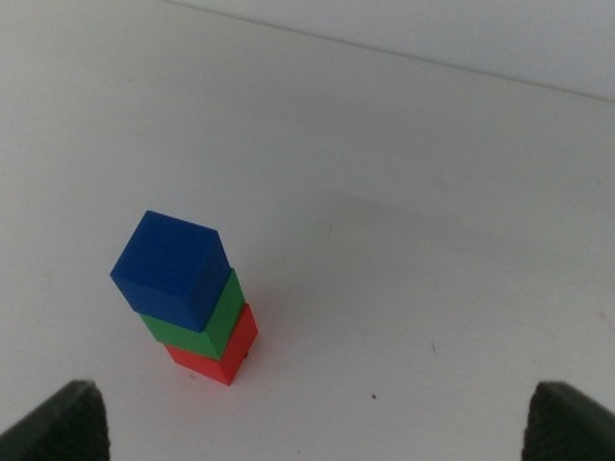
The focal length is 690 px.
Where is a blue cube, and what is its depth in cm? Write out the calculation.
Location: (173, 269)
Opposite edges: (126, 247), (220, 292)
Span in pixels = sqrt((220 - 126)^2 + (292 - 247)^2) = 104 px
Real span: about 6.5 cm
Depth = focal length * real span / span in pixels = 690 * 6.5 / 104 = 43.1 cm
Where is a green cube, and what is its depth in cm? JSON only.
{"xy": [203, 342], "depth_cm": 45.8}
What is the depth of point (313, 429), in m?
0.500
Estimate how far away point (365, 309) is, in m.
0.548
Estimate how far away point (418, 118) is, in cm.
64.6
